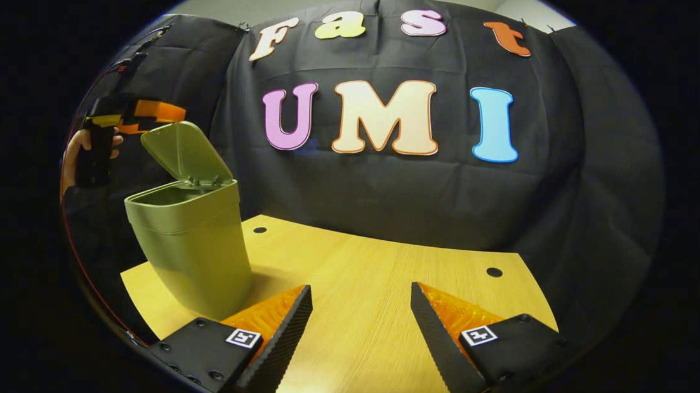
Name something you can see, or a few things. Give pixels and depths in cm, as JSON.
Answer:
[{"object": "green bin", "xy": [191, 249], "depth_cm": 23.3}, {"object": "bare wooden table", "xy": [369, 262], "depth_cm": 58.7}]

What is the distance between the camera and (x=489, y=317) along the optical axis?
2.95 inches

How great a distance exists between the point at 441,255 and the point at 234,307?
2.056ft

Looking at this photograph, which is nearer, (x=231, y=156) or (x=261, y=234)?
(x=261, y=234)

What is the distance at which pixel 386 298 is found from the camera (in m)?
0.42

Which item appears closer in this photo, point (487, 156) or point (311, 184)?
point (487, 156)

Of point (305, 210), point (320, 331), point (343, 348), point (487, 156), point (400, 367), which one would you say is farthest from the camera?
point (305, 210)

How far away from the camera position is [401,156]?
2.168ft

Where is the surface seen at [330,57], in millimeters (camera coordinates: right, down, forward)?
(-83, -627, 654)

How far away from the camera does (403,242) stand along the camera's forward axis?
2.421 ft

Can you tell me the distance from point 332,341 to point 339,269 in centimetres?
27.1

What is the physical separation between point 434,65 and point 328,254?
81.4 cm

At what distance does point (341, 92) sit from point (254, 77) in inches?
19.56

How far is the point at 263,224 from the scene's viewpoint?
83.9 centimetres

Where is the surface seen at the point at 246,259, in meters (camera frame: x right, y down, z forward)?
(-0.237, 0.157, 0.412)

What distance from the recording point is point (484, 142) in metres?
0.55

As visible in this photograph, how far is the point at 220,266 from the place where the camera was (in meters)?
0.30

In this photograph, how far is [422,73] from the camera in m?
0.57
